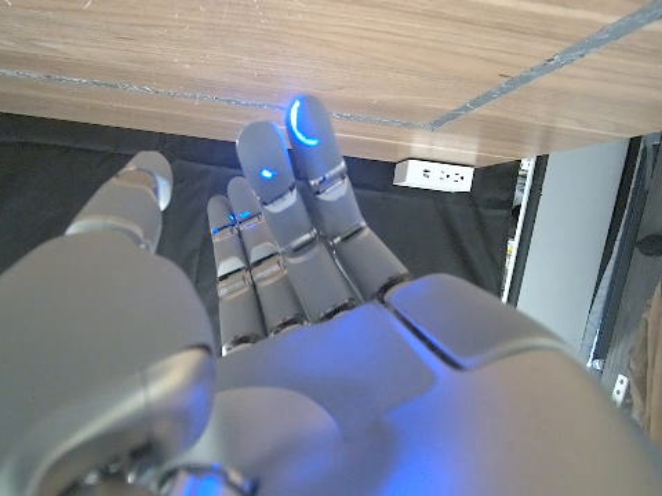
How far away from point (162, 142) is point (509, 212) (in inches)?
29.49

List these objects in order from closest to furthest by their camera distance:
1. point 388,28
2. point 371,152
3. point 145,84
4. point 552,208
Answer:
1. point 388,28
2. point 145,84
3. point 371,152
4. point 552,208

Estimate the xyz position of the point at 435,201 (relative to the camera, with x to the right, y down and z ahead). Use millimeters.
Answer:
(224, -94, 738)

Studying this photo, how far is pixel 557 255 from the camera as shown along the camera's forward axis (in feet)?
5.05

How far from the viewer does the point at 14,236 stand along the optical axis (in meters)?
0.58

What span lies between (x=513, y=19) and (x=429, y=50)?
0.180ft

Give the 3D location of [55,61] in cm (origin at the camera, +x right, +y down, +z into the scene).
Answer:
(-31.0, -19.5, 30.7)

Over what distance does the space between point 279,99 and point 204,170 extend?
1.093 ft

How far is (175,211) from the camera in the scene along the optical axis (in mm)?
638

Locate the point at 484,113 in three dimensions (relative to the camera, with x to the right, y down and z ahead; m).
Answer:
(0.167, -0.138, 0.381)

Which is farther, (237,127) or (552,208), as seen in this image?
(552,208)

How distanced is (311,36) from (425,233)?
55.9 cm

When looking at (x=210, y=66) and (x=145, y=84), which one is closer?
(x=210, y=66)

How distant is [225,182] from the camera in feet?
2.14

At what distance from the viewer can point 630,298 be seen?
1514mm

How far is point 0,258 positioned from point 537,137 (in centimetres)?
101.8

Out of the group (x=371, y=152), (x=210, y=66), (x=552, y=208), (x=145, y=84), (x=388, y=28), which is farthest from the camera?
(x=552, y=208)

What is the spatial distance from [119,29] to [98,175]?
18.84 inches

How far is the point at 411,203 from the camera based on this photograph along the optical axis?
2.398ft

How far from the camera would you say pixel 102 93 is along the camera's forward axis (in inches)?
15.64

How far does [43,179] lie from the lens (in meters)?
0.58

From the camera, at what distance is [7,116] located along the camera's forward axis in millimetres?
550

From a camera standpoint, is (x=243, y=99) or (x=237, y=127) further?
(x=237, y=127)
